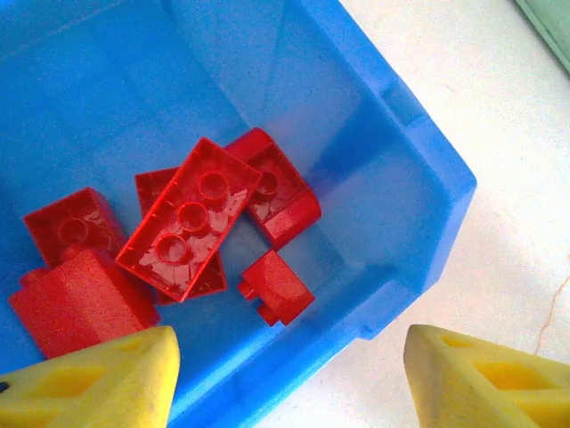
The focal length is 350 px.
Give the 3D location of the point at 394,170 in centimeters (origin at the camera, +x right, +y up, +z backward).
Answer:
(3.5, 1.4, -11.2)

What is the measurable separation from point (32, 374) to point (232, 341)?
0.404ft

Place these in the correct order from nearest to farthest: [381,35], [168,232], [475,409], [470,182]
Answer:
[475,409] → [470,182] → [168,232] → [381,35]

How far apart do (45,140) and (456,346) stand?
0.682 ft

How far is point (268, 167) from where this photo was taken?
0.183 metres

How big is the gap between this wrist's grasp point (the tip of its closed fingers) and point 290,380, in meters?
0.058

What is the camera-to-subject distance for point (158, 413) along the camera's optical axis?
0.270 ft

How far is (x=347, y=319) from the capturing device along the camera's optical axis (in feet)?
0.489

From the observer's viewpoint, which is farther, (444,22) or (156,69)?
(444,22)

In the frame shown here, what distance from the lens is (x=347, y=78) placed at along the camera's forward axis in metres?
0.106

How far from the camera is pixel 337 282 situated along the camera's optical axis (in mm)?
193

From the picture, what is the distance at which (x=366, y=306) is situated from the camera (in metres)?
0.150

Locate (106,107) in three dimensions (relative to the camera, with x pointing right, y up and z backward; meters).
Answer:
(-0.098, 0.058, -0.191)

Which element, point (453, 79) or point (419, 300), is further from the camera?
point (453, 79)

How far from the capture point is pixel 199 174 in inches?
6.34

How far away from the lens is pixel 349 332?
0.148 m

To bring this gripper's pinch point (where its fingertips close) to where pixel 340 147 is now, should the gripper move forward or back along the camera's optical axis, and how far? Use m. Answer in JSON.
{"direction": "forward", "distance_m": 0.039}

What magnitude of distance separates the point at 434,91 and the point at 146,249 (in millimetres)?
204

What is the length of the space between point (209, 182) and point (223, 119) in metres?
0.058

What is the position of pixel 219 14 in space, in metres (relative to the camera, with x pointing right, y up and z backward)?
(-0.029, 0.089, -0.155)

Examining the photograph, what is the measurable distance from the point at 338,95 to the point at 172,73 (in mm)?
125

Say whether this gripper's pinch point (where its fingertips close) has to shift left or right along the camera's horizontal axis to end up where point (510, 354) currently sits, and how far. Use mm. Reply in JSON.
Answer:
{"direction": "right", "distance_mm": 45}

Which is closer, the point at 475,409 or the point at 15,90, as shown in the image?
the point at 475,409

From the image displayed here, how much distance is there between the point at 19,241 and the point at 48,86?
0.276 ft

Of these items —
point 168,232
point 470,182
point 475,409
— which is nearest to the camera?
point 475,409

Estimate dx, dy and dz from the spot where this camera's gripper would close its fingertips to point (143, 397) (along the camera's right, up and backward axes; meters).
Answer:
(-0.032, -0.005, 0.019)

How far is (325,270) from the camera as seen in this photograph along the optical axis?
7.73 inches
